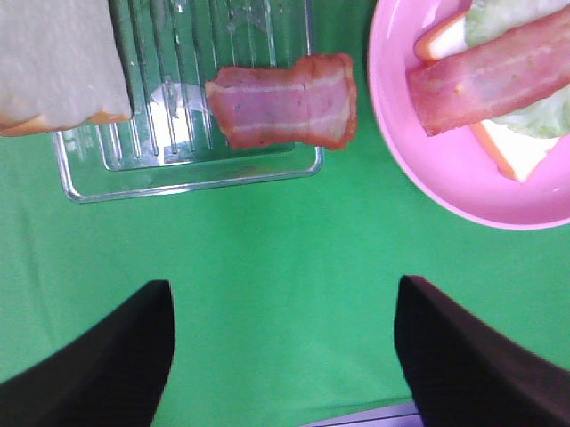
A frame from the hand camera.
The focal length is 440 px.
Facing the same way as the lens, would the plate at (448, 165) be off to your left or right? Return JSON.

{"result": "right"}

If the bread at (62, 77) switched sides relative to the gripper, would it end up on the camera's left? Return JSON.

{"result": "no"}

Does dragging the bread at (62, 77) rightward take it away from the middle of the image? Return JSON.

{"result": "no"}

